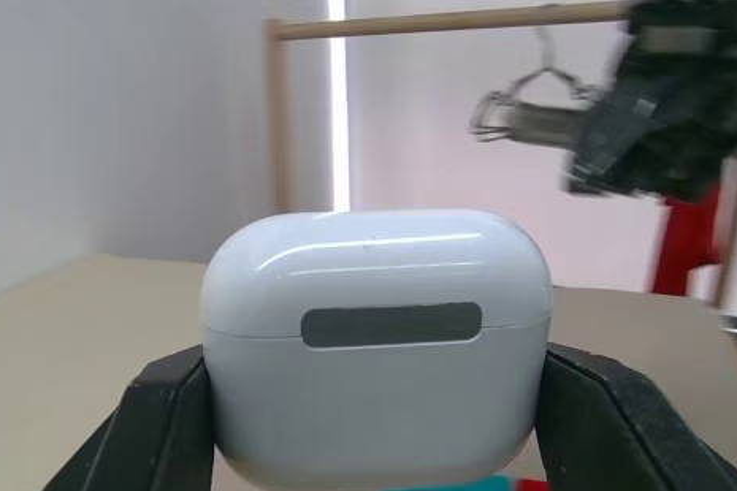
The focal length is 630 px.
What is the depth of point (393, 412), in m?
0.09
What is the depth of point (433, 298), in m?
0.08
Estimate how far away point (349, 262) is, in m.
0.08
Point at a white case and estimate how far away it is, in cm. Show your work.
Pixel: (363, 376)
Edge pixels: (204, 355), (545, 347)
Apparent size = sqrt((545 - 204)**2 + (355 - 347)**2) = 341 px
Actual size ~ 4.8 cm
Depth = focal length * actual size / apparent size = 630 * 4.8 / 341 = 8.9 cm
